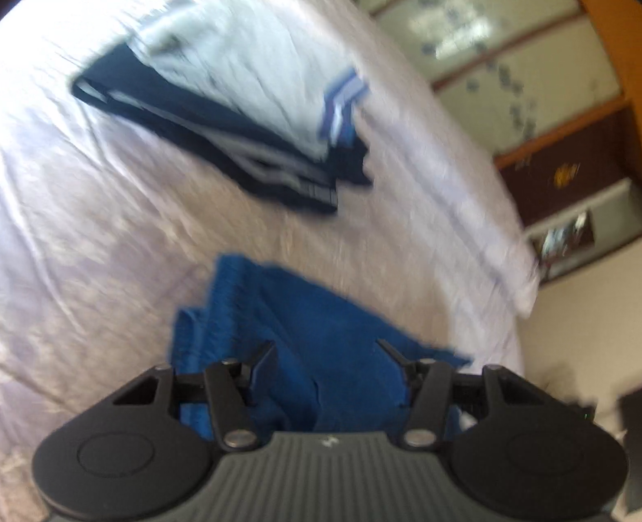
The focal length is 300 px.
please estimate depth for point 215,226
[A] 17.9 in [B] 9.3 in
B
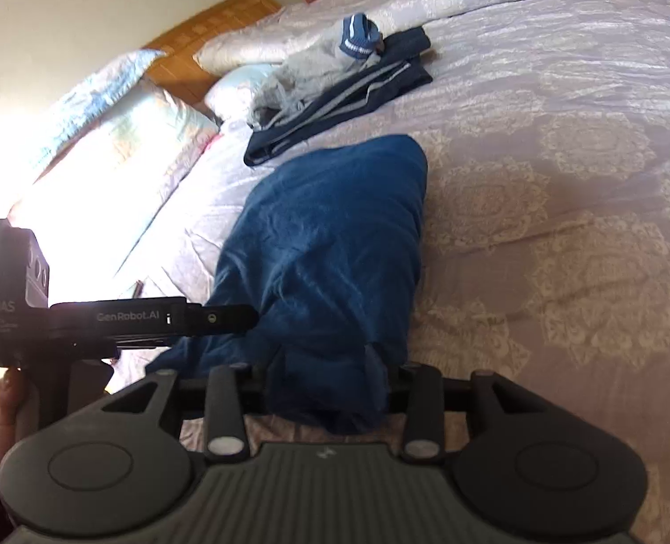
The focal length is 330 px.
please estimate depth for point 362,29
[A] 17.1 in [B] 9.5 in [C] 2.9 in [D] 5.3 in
A
